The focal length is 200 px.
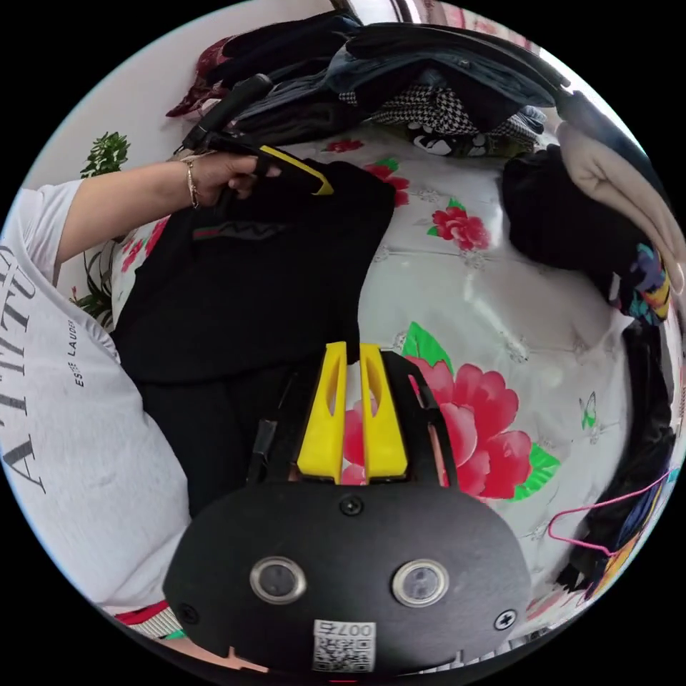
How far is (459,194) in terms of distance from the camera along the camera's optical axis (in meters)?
0.207

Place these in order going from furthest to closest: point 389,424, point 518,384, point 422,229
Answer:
1. point 422,229
2. point 518,384
3. point 389,424

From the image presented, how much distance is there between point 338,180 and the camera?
8.27 inches

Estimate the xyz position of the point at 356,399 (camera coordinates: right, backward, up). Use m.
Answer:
(0.011, -0.174, -0.043)

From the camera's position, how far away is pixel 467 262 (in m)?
0.184

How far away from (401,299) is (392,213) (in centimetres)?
12.3

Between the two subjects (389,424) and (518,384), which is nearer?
(389,424)

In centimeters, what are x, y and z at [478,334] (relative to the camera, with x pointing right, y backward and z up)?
(12.9, -16.7, 1.5)

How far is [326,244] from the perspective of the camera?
0.206m

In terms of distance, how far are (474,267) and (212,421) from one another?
0.333 m

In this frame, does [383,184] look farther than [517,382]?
Yes

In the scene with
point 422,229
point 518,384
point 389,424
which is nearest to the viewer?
point 389,424

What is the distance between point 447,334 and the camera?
0.173 metres

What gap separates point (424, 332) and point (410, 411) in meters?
0.119

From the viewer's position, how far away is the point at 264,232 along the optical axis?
0.751 ft

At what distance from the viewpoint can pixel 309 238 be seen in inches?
8.36

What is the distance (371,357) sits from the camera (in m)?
0.105

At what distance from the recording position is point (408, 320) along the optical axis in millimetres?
182

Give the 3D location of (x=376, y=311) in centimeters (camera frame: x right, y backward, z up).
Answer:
(3.1, -18.9, 3.7)

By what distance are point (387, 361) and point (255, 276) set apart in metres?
0.190

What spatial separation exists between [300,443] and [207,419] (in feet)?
0.610

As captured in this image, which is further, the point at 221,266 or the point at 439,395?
the point at 221,266

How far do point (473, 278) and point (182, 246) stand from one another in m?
0.451
